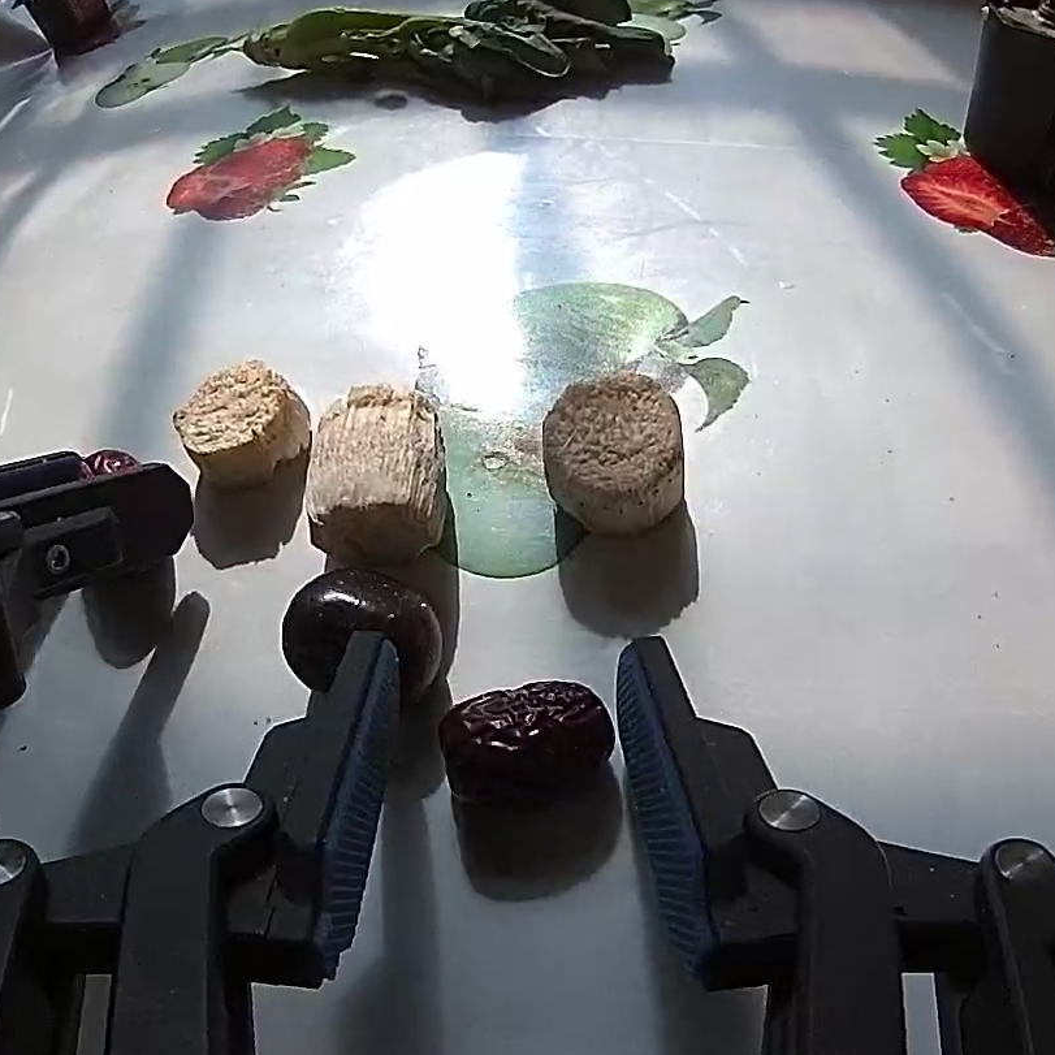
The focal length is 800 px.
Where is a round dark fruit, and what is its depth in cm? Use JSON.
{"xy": [364, 623], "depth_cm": 12.9}
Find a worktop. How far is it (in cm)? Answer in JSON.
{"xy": [774, 331], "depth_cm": 18.7}
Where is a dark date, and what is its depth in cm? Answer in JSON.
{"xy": [527, 740], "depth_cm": 11.5}
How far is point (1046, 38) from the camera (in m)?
0.184
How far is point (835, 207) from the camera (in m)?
0.220
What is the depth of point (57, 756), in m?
0.133
